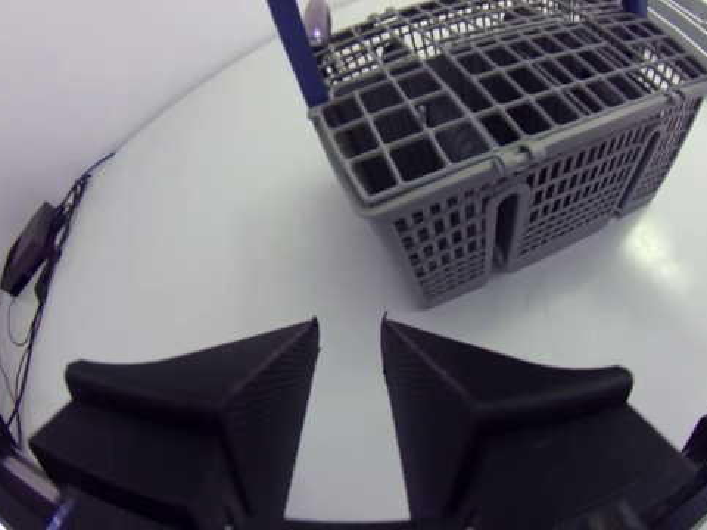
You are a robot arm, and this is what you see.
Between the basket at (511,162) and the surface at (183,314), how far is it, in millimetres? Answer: About 281 millimeters.
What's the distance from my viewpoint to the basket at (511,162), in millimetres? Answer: About 97 millimeters.
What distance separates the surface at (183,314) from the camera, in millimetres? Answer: About 272 millimeters.
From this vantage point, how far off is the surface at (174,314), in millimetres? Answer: About 275 millimeters.
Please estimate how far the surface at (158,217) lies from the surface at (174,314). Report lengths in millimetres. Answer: About 144 millimeters.
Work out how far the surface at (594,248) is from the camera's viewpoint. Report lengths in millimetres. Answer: About 183 millimeters.
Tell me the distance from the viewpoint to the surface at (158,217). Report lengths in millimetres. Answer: About 350 millimeters.
